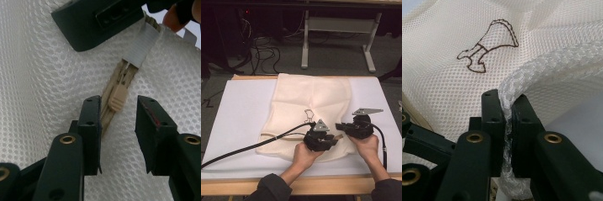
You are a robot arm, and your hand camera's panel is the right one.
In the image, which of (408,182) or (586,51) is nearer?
(408,182)

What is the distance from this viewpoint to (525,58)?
222 mm

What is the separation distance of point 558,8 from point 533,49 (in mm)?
76

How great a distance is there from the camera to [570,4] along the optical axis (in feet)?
0.845

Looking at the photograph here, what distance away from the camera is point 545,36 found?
22.6 cm

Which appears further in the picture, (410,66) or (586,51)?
(410,66)

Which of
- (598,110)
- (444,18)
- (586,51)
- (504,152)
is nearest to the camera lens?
(504,152)

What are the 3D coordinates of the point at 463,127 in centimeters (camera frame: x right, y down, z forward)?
(-3.8, 2.6, 19.1)

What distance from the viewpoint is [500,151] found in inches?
3.22

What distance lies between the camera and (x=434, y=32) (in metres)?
0.275

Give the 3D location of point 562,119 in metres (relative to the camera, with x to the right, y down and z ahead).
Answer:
(0.053, 0.017, 0.183)

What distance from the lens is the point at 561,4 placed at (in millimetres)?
260

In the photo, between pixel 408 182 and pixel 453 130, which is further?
pixel 453 130

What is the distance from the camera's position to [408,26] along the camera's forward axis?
0.964ft

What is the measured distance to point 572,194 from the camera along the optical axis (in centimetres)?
4.9

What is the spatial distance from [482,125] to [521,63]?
0.151m

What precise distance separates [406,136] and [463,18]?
0.206m

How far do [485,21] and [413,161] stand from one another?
189 millimetres

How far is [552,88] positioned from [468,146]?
0.269 feet

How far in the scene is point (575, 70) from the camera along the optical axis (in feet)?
0.392

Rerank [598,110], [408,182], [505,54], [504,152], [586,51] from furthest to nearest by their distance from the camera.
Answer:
[505,54] > [598,110] > [586,51] > [504,152] > [408,182]

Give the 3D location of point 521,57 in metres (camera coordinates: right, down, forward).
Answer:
(0.020, -0.047, 0.223)
